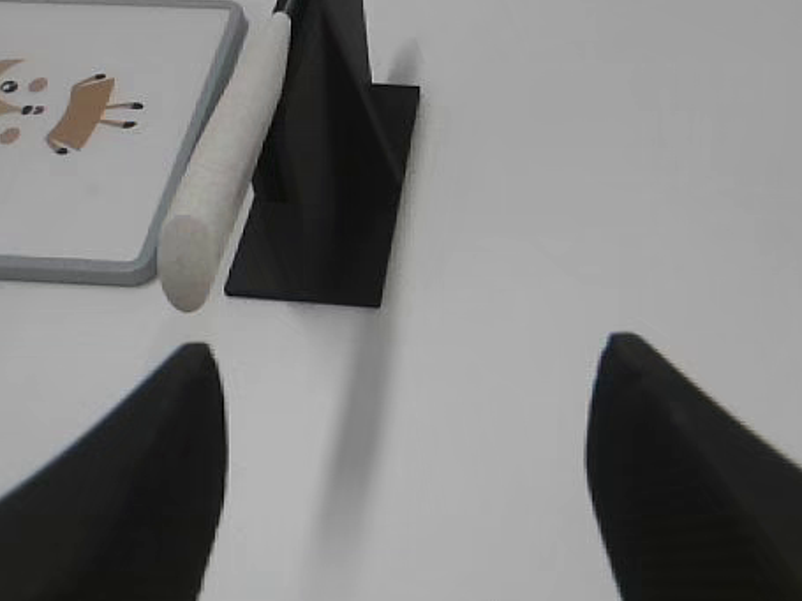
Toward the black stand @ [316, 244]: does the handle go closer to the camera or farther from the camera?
farther
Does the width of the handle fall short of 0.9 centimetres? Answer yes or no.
No.
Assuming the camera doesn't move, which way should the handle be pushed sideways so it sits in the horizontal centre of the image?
right
